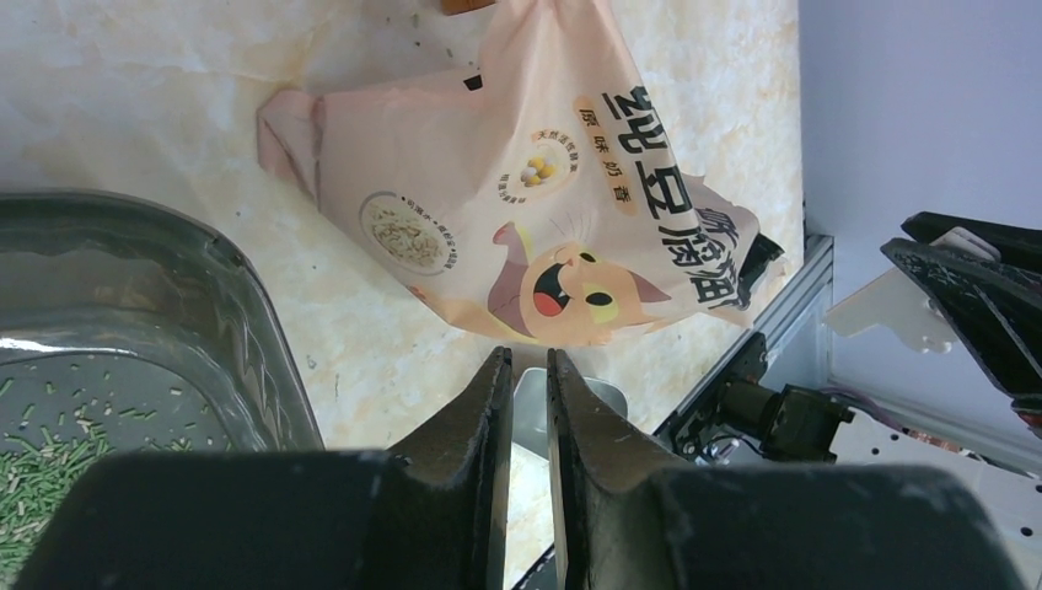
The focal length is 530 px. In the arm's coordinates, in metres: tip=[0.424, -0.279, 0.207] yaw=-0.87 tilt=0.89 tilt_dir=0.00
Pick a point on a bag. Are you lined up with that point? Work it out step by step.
Bag: at (497, 177)
Going straight down, the gripper lands at: (317, 266)
Gap right in the picture ≈ 0.037 m
Gap up in the picture ≈ 0.050 m
Picture right, in the arm's axes = (cos(yaw), sin(yaw)) = (cos(-0.87), sin(-0.87)) = (0.645, -0.764)
Picture up, in the arm's axes = (-sin(yaw), cos(yaw)) = (0.764, 0.645)
Move = gap right × picture right + gap up × picture up = 0.037 × (0.645, -0.764) + 0.050 × (0.764, 0.645) = (0.062, 0.004) m
Goal = tip + move = (0.424, -0.279) + (0.062, 0.004) = (0.486, -0.275) m
Distance to move = √(0.062² + 0.004²) = 0.062 m
Lined up (within 0.02 m)? 0.062 ≥ 0.02, so no
